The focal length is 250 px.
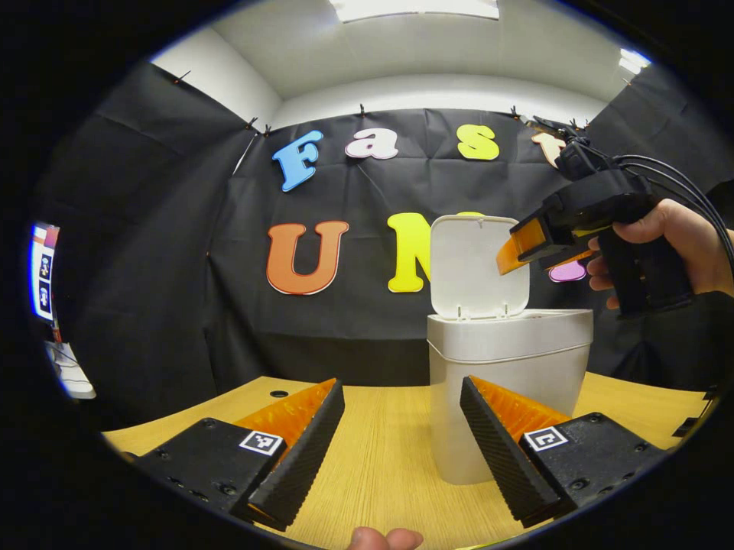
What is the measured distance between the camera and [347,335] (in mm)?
729

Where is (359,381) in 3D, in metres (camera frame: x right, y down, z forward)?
(-0.032, 0.375, 0.697)

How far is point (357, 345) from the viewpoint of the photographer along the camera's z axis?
71.0 cm

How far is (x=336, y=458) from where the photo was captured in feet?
0.926

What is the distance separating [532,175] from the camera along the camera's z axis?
2.408 feet

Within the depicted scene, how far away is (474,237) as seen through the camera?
1.175ft

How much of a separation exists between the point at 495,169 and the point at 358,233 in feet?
1.959

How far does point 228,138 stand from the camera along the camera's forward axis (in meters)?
0.832

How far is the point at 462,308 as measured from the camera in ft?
1.172

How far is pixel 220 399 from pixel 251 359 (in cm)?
30.2

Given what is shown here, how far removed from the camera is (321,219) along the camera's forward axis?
836 millimetres

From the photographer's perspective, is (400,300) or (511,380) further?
(400,300)

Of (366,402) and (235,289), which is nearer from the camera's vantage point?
(366,402)

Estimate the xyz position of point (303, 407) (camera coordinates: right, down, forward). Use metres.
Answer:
(-0.035, 0.076, 0.105)

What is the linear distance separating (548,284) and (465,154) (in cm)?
64.3

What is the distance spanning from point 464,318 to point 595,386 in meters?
0.493

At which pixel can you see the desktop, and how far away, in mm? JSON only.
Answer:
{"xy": [384, 458], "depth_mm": 283}

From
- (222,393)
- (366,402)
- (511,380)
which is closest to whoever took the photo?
(511,380)
